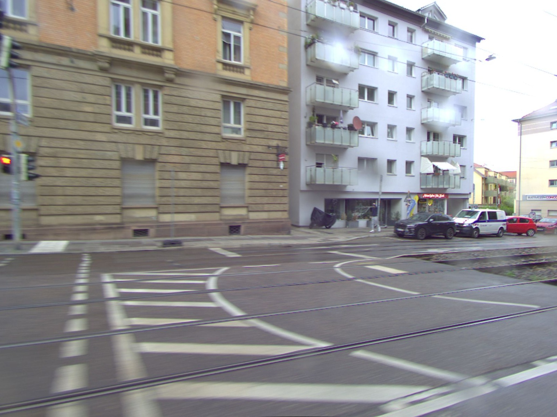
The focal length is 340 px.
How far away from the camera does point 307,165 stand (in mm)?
23878

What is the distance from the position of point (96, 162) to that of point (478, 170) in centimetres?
7095

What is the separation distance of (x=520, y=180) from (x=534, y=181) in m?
2.17

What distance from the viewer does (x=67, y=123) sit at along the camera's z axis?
48.7 feet

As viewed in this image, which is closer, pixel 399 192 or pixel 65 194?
pixel 65 194

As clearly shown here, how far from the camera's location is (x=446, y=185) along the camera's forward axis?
30.8 meters

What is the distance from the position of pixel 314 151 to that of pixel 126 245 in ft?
48.7

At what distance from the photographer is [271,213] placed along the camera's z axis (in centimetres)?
1903

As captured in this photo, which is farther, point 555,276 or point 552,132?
point 552,132

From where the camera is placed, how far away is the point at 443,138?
30.5 m

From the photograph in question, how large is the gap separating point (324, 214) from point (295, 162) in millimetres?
4219

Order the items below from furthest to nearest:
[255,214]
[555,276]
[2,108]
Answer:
[255,214] > [2,108] > [555,276]

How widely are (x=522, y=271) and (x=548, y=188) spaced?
167 feet

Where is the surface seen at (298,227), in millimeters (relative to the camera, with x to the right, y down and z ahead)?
(1382, 1186, 22825)

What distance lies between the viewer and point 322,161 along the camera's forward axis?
24.9 meters

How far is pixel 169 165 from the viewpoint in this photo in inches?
655

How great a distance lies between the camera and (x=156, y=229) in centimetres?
1641

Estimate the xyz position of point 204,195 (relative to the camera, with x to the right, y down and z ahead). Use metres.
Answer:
(-3.68, -0.60, 17.42)

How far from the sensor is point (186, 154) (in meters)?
17.0

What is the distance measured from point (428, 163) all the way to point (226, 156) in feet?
60.5

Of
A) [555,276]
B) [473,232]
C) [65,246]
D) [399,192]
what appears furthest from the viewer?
[399,192]

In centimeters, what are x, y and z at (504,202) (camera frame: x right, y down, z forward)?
(4481, -127, 6509)
